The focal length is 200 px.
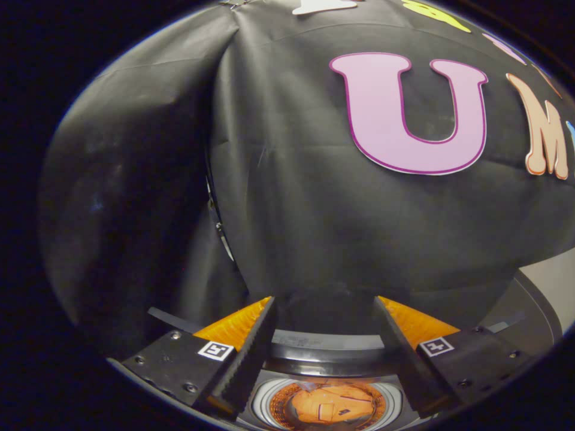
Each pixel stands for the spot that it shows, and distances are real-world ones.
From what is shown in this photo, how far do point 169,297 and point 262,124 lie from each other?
0.37m

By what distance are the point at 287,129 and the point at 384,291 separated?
0.36 m

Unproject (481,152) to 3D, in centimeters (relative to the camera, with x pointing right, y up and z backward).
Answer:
(28.9, 12.3, -17.5)

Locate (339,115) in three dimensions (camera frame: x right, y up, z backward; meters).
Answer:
(0.068, 0.168, -0.245)

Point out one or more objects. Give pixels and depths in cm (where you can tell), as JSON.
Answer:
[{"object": "orange garment", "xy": [332, 406]}, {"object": "black cloth wall", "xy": [311, 209], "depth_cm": 30.6}, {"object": "raised grey lid", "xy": [545, 287]}]

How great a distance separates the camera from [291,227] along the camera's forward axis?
12.71 inches

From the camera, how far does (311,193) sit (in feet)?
0.97

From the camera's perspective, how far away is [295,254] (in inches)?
13.20

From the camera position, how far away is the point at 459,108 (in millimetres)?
162

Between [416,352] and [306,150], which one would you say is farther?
[306,150]

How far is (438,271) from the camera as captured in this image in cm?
26.2

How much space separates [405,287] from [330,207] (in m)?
0.22

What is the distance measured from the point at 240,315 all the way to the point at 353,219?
0.23 metres

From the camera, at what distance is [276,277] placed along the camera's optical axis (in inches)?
13.83

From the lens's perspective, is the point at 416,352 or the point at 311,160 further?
the point at 311,160

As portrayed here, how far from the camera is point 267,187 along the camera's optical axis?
0.31m

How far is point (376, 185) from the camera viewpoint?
0.26m
